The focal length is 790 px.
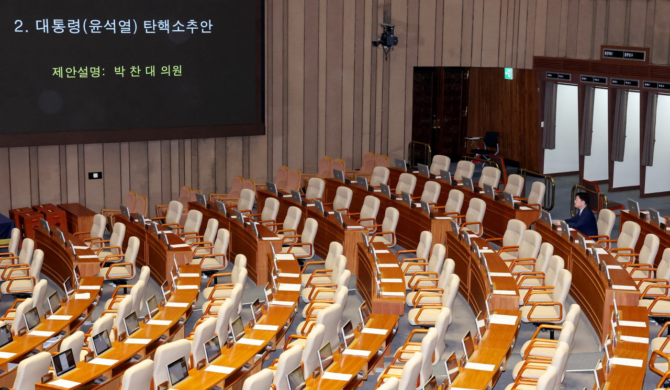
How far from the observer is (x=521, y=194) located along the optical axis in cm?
1230

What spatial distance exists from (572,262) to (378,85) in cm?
788

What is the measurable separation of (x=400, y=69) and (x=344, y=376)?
35.6ft

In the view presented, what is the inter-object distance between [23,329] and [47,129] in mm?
5822

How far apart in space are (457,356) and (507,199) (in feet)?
12.3

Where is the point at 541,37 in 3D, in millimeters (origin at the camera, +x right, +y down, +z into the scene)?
(4338, -3316, 16562)

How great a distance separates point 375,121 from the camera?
53.2ft

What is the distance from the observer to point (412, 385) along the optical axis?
563 cm

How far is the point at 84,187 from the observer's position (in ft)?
44.3

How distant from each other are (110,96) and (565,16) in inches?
371

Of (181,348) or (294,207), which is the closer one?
(181,348)

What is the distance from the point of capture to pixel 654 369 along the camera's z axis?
6.41 metres

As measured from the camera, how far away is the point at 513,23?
53.7 ft

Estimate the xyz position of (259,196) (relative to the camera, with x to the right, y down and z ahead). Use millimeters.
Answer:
(-1232, 21, 12836)

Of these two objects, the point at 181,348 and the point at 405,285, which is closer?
the point at 181,348

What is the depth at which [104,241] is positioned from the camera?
35.9 feet

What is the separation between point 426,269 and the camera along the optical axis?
9.27 m

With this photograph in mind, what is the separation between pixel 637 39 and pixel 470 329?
30.5 ft

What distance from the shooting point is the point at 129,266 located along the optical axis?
985 cm

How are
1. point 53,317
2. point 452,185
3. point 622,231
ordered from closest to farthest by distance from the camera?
point 53,317, point 622,231, point 452,185

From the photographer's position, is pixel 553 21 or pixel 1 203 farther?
pixel 553 21

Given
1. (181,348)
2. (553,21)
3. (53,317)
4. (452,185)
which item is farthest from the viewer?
(553,21)

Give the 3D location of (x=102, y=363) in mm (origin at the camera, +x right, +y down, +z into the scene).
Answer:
(-1888, 1370, 6398)
